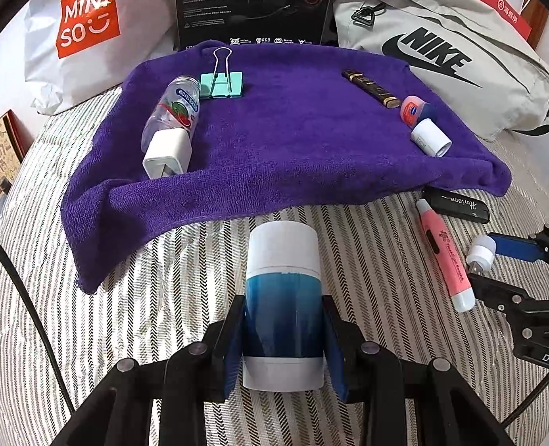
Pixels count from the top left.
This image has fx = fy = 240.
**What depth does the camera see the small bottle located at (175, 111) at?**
0.154 metres

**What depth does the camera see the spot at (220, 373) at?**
0.063 metres

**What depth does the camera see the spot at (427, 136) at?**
0.178 metres

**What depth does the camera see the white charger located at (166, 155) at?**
0.136 metres

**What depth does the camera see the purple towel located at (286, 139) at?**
0.184 metres

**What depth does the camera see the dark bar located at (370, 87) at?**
0.234 metres

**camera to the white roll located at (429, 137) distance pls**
0.177 metres

